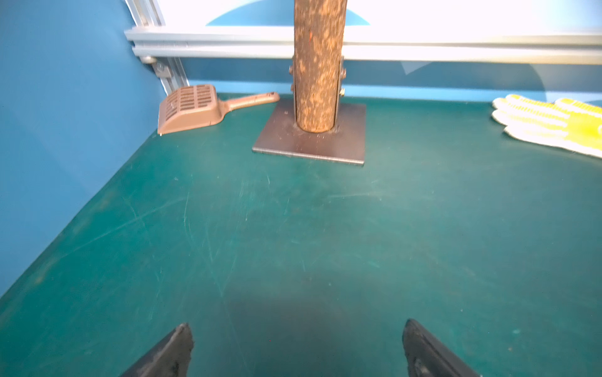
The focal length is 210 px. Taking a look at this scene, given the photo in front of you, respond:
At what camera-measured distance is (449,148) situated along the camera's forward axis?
261 millimetres

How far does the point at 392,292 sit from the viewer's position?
0.16 metres

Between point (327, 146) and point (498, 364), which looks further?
point (327, 146)

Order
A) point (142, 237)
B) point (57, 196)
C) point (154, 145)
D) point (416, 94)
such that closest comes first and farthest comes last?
point (142, 237) → point (57, 196) → point (154, 145) → point (416, 94)

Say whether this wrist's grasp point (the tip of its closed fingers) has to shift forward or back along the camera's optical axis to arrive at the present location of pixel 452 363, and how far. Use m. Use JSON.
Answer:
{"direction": "back", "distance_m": 0.027}

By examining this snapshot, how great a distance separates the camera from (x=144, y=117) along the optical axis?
0.35 meters

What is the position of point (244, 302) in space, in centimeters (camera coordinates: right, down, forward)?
(-4.0, 7.2, 15.8)

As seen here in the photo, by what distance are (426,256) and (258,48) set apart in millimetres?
354

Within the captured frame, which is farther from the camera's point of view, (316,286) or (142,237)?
(142,237)

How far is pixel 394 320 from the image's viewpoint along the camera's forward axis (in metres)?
0.15

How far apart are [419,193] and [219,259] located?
8.04 inches

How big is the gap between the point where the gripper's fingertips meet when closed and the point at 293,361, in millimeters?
61

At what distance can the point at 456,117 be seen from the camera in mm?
304

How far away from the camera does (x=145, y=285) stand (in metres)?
0.17

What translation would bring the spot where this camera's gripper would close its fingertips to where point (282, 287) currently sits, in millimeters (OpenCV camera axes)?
(-12, 14, 68)

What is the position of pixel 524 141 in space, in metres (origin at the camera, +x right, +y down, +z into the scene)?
(0.286, -0.068, 0.265)

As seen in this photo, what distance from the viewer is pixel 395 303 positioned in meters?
0.15

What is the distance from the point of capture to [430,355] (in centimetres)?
7.4

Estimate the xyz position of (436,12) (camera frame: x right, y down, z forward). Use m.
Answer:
(0.213, -0.268, 0.323)

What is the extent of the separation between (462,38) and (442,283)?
332 millimetres

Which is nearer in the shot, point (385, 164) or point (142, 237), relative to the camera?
point (142, 237)

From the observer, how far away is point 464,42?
0.30 meters

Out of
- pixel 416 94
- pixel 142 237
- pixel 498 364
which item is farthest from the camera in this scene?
pixel 416 94

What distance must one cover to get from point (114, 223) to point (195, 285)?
12.1cm

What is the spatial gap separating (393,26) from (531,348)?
40.7cm

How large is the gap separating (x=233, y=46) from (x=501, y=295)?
43.1cm

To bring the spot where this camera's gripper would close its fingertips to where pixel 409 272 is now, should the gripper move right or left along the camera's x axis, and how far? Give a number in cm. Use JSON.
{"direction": "right", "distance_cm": 8.9}
